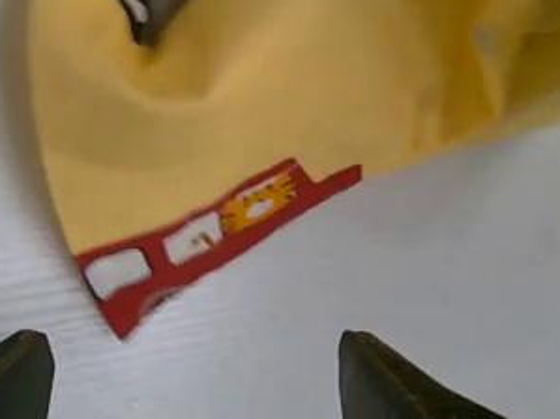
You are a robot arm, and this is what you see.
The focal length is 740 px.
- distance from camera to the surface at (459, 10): 23.5 centimeters
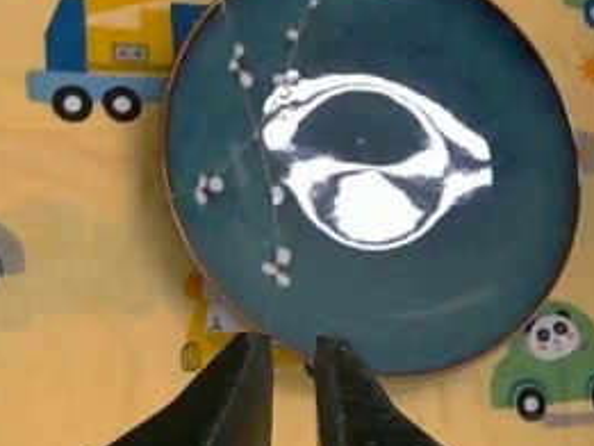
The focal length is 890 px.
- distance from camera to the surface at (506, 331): 42.2 centimeters
